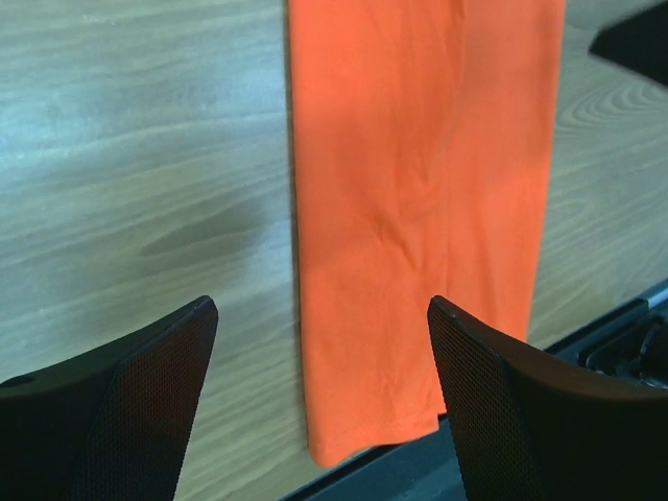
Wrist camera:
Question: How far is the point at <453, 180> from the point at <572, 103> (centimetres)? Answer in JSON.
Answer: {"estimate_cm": 12.7}

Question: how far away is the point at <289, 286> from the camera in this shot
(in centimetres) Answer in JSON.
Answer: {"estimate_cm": 23.6}

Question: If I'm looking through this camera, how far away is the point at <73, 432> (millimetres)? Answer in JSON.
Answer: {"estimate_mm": 71}

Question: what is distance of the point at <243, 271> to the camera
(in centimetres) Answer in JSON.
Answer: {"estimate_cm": 22.2}

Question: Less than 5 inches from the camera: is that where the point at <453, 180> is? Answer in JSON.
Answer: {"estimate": false}

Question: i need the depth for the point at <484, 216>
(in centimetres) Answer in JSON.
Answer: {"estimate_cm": 29.1}

